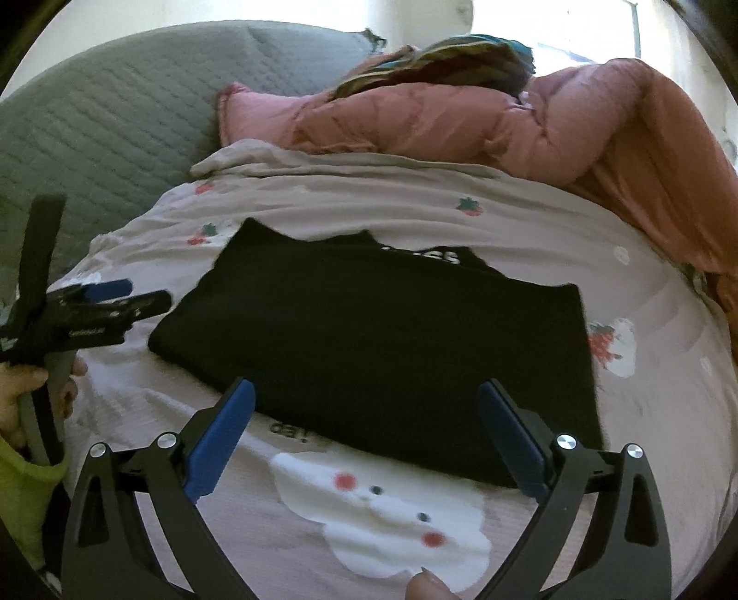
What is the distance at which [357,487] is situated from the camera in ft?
0.477

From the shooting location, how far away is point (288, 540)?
122 mm

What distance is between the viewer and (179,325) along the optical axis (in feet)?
0.771

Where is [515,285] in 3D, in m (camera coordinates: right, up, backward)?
(0.159, 0.019, -0.272)

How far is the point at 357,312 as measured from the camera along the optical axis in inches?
9.90

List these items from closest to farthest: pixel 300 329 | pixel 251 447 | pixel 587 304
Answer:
pixel 251 447
pixel 300 329
pixel 587 304

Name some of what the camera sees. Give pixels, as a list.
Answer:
- grey quilted headboard (105, 116)

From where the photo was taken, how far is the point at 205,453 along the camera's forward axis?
2.58 inches

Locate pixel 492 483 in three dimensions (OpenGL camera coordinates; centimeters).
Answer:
(8.2, -11.6, -14.2)

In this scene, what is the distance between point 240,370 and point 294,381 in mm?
47

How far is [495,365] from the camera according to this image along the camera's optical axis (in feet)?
0.680

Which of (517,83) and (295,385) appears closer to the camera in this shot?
(295,385)

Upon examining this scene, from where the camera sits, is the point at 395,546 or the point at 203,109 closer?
the point at 395,546

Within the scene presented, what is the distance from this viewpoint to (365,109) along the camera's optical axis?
1.561 feet

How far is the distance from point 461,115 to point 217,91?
2.425 feet

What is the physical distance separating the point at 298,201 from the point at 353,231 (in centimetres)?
15.5

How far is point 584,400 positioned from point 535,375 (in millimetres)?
52

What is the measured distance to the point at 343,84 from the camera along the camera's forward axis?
1.754 ft
